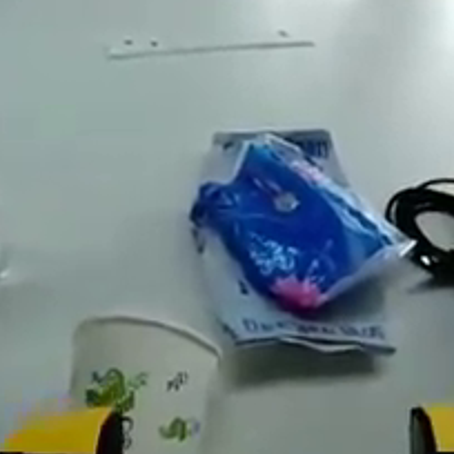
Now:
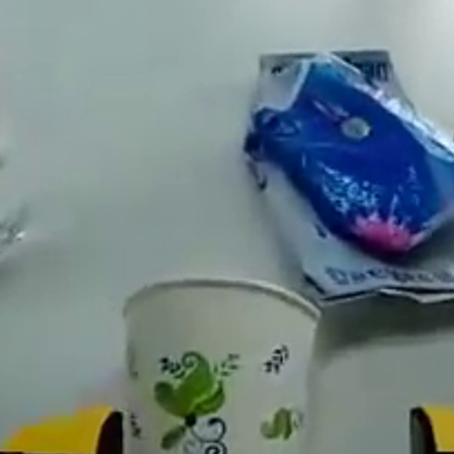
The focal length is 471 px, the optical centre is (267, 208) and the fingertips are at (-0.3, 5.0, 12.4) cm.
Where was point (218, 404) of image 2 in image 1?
[128, 408]
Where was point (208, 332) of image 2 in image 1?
[127, 356]
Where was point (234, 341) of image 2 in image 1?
[146, 363]
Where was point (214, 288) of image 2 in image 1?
[135, 324]
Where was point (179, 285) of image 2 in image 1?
[111, 321]
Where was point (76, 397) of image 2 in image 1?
[40, 407]
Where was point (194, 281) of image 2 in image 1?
[121, 318]
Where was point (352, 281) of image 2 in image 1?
[261, 330]
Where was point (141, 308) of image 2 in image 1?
[84, 338]
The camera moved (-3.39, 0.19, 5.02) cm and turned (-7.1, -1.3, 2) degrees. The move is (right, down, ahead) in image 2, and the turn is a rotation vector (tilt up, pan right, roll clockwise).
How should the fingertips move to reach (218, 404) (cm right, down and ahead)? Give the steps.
Same point in image 1: (128, 408)
Lens distortion: too large to triangulate
Depth by eye ≈ 13.0 cm
Right of the camera ≈ -1.5 cm
Down from the camera ≈ 5.8 cm
From the fingertips = (right, down, depth) - fingertips = (-1.5, 5.8, 13.0) - (-0.3, 5.0, 12.4) = (-1.2, 0.8, 0.6) cm
Between the fingers? maybe
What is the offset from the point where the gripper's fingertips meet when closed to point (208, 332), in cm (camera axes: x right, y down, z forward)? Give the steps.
Same point in image 1: (127, 356)
Lens distortion: too large to triangulate
Depth by eye ≈ 14.2 cm
Right of the camera ≈ -1.9 cm
Down from the camera ≈ 3.9 cm
From the fingertips = (right, down, depth) - fingertips = (-1.9, 3.9, 14.2) - (-0.3, 5.0, 12.4) = (-1.6, -1.1, 1.8) cm
Between the fingers? no
